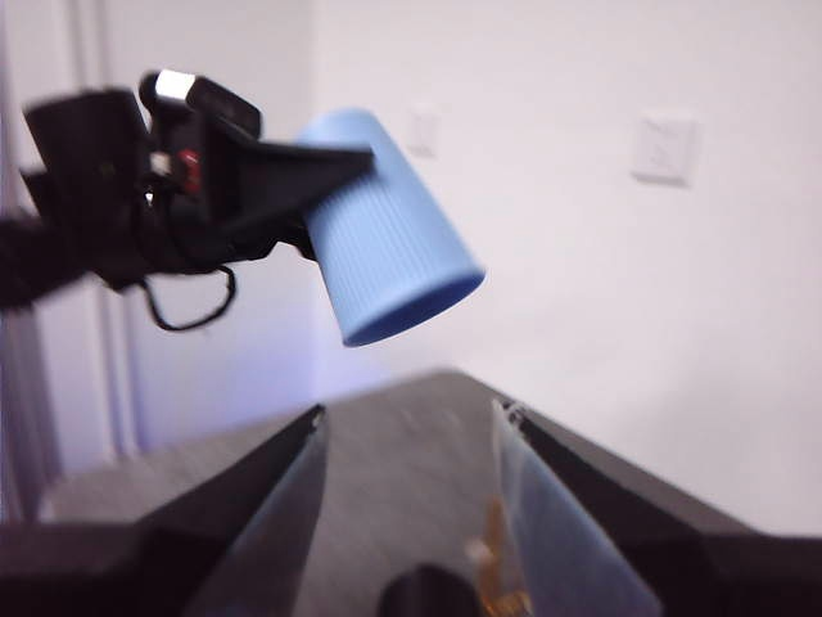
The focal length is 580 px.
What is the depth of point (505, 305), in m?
1.071
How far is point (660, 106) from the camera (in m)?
0.775
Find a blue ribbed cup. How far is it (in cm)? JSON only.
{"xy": [394, 262], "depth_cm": 24.1}
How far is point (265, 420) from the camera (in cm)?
100.0
